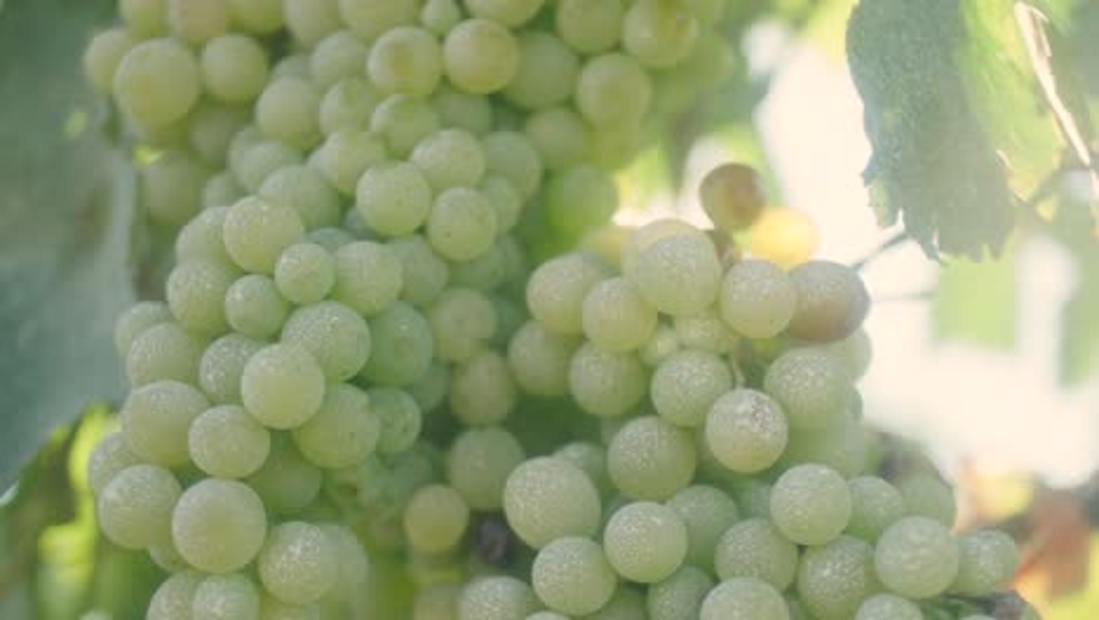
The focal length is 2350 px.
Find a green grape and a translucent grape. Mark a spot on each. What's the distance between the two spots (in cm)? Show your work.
Green grape: at (677, 273), depth ≈ 38.7 cm
Translucent grape: at (219, 524), depth ≈ 36.5 cm
Difference in the image plane ≈ 8.3 cm
Depth difference = 38.7 − 36.5 = 2.2 cm
Total distance = √(difference in the image plane² + depth difference²) = √(8.3² + 2.2²) = 8.6 cm
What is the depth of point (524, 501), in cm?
38.2
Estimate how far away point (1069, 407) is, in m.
0.550
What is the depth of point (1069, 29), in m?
0.419
